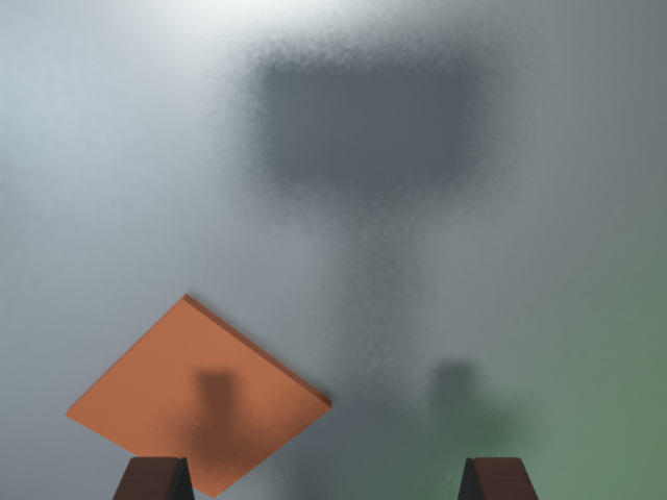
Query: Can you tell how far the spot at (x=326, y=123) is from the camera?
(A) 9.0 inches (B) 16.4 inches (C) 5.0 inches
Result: (C)
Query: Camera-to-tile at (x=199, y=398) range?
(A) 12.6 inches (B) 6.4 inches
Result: (B)
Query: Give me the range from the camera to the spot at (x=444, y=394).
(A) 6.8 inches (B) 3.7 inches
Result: (A)
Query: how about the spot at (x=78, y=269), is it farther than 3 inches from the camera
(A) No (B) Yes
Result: (B)
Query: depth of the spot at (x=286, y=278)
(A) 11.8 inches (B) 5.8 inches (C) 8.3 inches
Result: (B)
